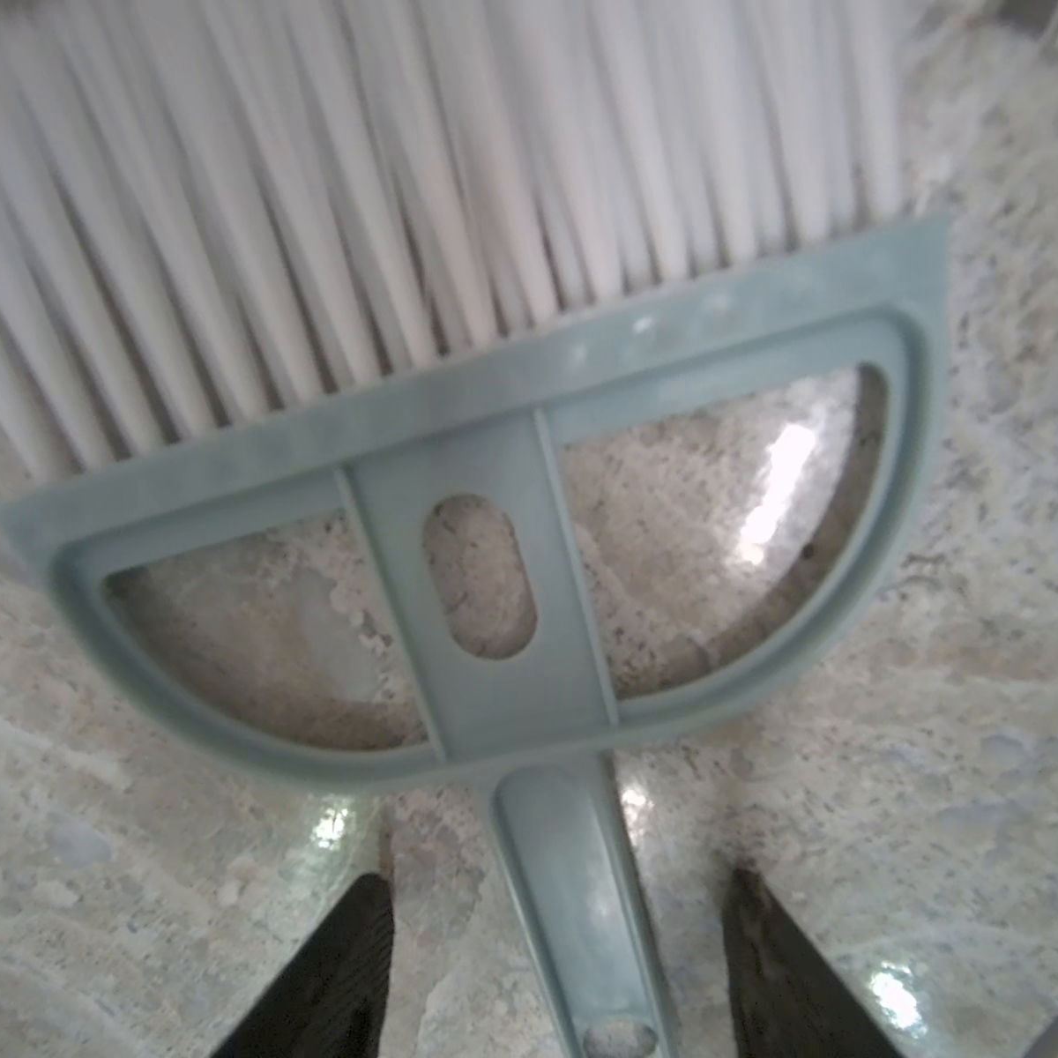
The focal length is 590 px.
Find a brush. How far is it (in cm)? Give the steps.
Position in the image: (458, 512)
Opposite edges: (3, 527), (904, 527)
Apparent size = 904 - 3 = 901 px
Real size ~ 11.5 cm
Distance from the camera = focal length * real size / apparent size = 590 * 11.5 / 901 = 7.5 cm
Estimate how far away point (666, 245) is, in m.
0.064
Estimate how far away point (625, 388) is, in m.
0.070
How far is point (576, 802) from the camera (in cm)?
9.0
